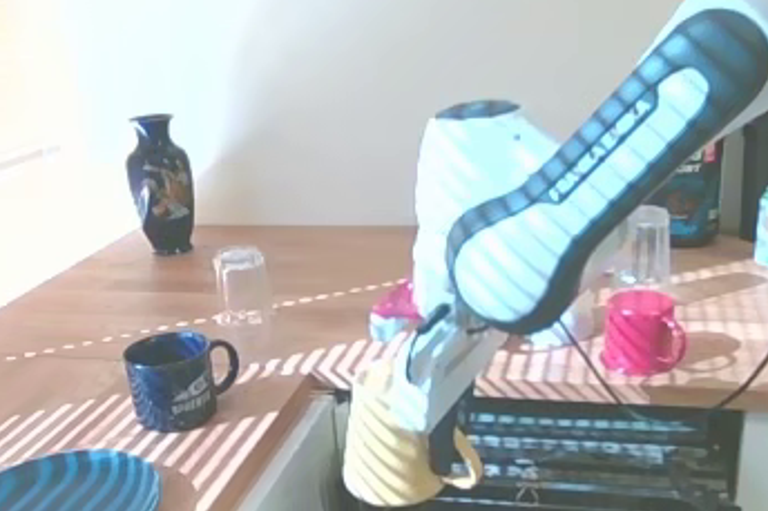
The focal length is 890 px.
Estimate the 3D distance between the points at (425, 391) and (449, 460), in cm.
15.7
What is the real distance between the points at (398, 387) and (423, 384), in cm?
2.3
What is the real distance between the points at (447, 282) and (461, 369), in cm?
8.8
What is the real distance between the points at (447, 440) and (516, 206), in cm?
31.6
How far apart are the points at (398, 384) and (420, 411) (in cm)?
2.9
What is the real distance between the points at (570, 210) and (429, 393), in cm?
21.7
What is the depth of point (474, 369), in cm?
81.2
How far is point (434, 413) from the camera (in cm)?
74.7
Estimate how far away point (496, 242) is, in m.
0.60
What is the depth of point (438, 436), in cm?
84.7
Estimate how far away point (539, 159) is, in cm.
67.5
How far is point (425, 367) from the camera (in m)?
0.72
